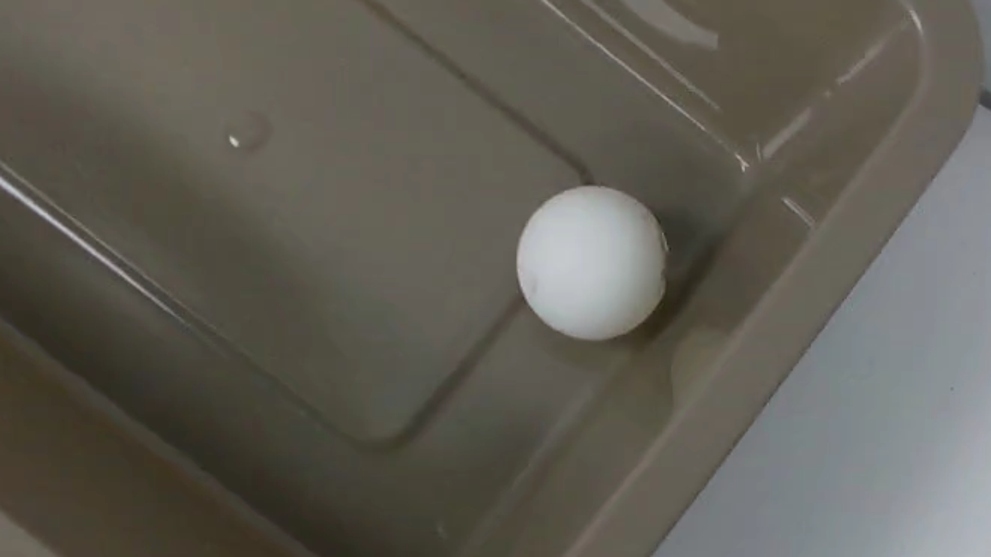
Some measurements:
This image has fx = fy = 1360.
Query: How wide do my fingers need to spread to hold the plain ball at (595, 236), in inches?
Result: ~1.5 in
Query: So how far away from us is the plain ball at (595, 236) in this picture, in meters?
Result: ~0.338 m
